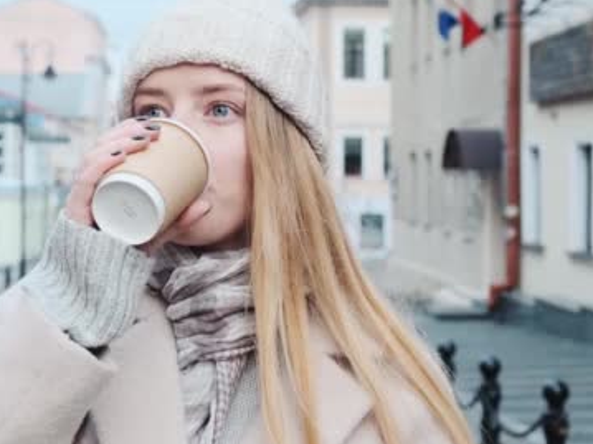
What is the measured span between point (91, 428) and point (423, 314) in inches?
982

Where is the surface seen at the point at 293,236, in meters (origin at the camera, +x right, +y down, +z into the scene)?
(-0.01, 0.02, 2.17)

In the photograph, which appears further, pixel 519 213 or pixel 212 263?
pixel 519 213

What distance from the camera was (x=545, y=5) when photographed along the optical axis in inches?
822

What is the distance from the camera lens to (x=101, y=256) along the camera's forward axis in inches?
76.3

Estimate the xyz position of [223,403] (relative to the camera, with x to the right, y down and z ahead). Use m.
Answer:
(-0.12, 0.30, 2.15)

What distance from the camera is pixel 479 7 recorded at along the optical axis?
1016 inches

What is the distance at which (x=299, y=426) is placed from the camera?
209 cm

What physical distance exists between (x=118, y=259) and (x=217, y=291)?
27 centimetres

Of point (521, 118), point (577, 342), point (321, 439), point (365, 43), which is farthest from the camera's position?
point (365, 43)

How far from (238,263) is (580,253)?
18163 millimetres

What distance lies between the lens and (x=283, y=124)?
219 centimetres

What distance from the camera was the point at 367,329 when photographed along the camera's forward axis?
7.28 ft

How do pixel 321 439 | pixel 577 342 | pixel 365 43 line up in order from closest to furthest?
pixel 321 439 → pixel 577 342 → pixel 365 43

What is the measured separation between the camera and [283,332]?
84.2 inches

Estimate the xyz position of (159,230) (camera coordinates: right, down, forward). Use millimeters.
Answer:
(-204, 12, 1953)

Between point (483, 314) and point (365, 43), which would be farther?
point (365, 43)

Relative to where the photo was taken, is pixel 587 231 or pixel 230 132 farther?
pixel 587 231

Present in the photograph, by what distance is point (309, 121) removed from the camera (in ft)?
7.33

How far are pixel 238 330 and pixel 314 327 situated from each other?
0.13 m

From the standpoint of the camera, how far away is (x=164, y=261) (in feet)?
7.27

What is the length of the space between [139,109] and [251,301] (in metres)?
0.38

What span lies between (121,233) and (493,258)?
76.4 feet
